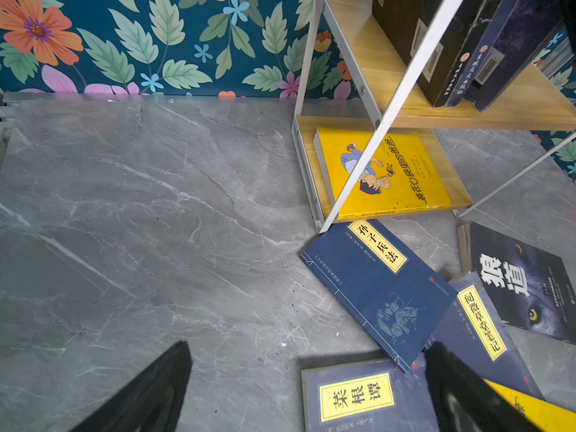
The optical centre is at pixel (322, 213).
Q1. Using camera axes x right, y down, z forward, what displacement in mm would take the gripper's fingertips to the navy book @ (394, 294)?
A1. (113, 49, 236)

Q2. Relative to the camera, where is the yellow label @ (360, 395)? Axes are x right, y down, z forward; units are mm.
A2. (56, 191, 276)

